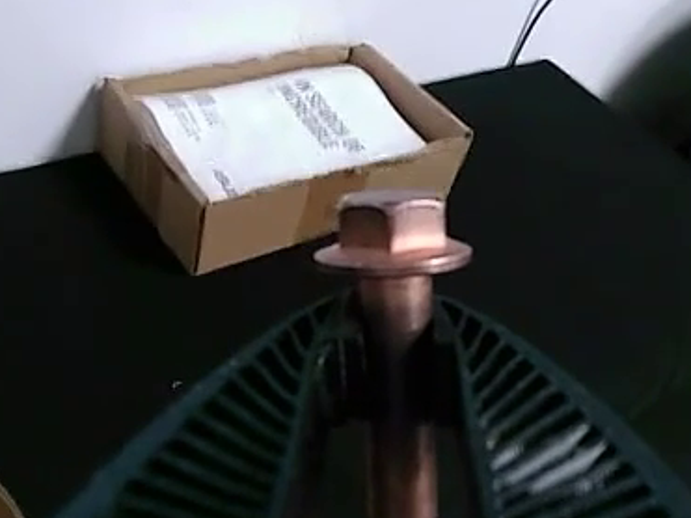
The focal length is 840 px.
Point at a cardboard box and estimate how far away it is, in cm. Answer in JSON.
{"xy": [209, 233], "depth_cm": 40.8}
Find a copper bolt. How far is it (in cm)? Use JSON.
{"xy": [395, 246], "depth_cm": 11.7}
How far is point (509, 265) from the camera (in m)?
0.522
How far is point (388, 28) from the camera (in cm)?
59.6
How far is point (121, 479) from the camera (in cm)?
8.5
